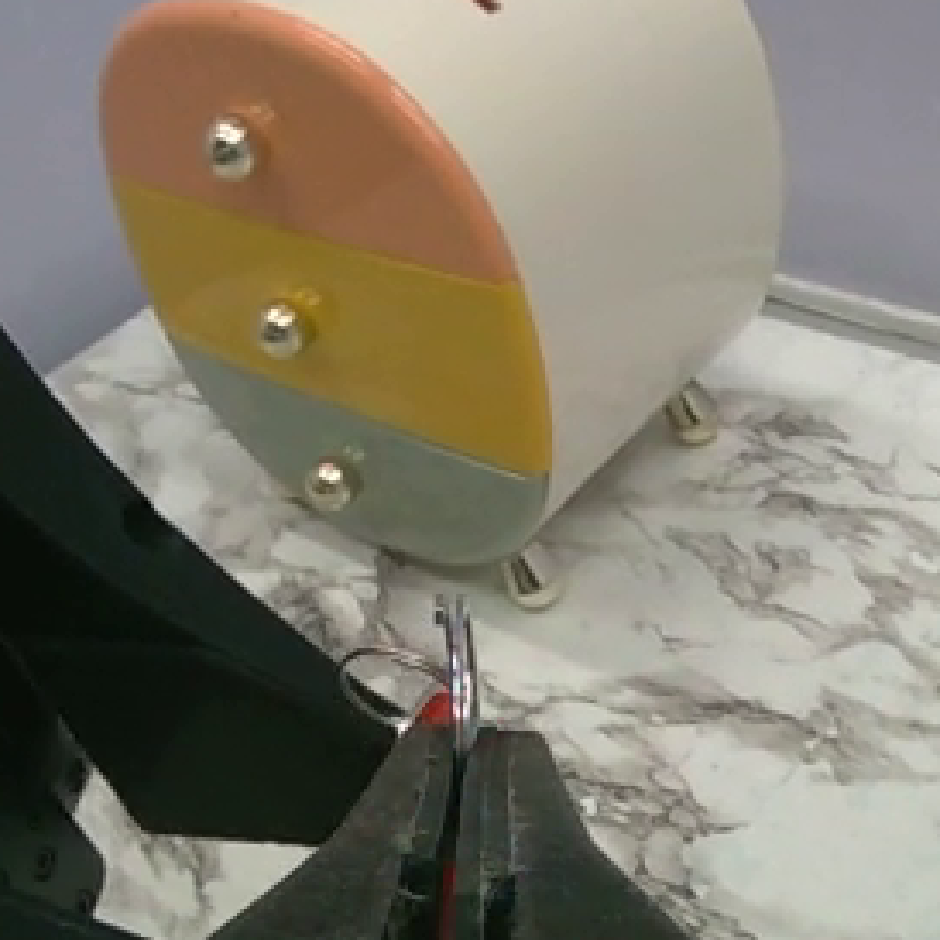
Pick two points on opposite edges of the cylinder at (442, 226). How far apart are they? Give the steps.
Physical span: about 26.8 cm
Opposite edges: (181, 349), (765, 75)
Apparent span = sqrt((765 - 181)^2 + (349 - 75)^2) = 645 px
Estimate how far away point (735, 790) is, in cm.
49.8
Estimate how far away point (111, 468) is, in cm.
18.5
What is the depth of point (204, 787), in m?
0.203
